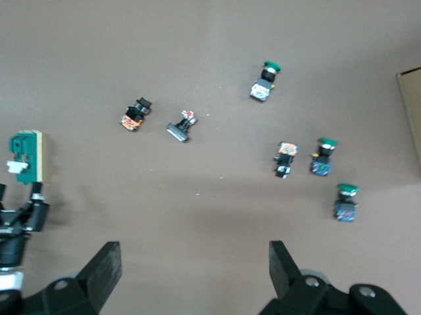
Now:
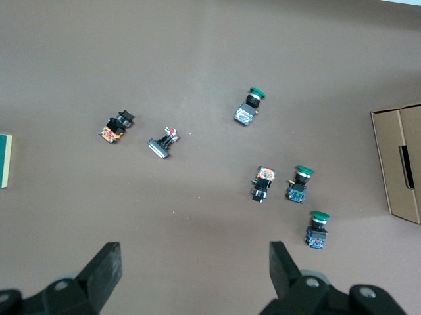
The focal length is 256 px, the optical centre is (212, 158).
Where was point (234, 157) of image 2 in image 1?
[253, 135]
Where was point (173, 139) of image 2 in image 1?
[191, 122]
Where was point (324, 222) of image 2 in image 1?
[353, 194]
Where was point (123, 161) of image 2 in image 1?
[145, 147]
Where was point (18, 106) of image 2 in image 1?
[44, 104]
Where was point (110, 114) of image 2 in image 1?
[128, 103]
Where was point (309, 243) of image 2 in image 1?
[337, 217]
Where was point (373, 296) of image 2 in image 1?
on the gripper
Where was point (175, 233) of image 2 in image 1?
[200, 214]
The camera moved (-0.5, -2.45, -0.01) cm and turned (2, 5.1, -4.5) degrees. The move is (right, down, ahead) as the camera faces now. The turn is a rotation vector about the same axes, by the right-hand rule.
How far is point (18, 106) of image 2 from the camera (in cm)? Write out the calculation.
Match in image 1: (44, 104)
Lens distortion: small
With the camera's turn undone = (44, 104) rotated by (-2, -5.1, 4.5) degrees = (16, 95)
Disparity in y = 95 − 106 = -11 px
Pixels from centre = 95 − 158 = -63 px
Depth = (focal length × move down − pixels from centre × move ahead) ÷ disparity = (256 × (-2.45) − (-63) × (-0.01)) ÷ (-11) = (-627.2 − 0.63) ÷ (-11) = -627.83 ÷ (-11) = 57.1 cm
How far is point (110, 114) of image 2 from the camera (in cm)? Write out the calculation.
Match in image 1: (128, 103)
Lens distortion: small
With the camera's turn undone = (128, 103) rotated by (-2, -5.1, 4.5) degrees = (107, 103)
Disparity in y = 103 − 114 = -11 px
Pixels from centre = 103 − 158 = -55 px
Depth = (focal length × move down − pixels from centre × move ahead) ÷ disparity = (256 × (-2.45) − (-55) × (-0.01)) ÷ (-11) = (-627.2 − 0.55) ÷ (-11) = -627.75 ÷ (-11) = 57.1 cm
